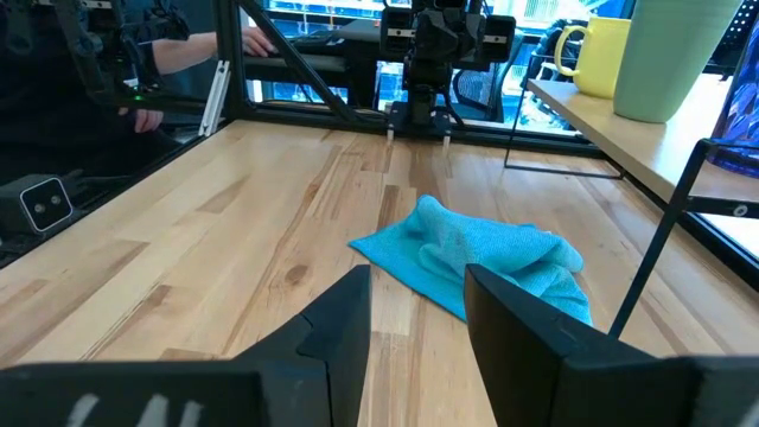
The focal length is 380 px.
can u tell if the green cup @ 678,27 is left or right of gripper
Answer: Right
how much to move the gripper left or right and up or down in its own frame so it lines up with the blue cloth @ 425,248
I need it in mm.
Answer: Right by 27 millimetres; down by 108 millimetres
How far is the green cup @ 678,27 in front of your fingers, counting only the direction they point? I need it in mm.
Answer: 289 millimetres
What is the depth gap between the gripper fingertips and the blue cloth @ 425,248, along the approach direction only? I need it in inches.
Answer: 9.7 inches
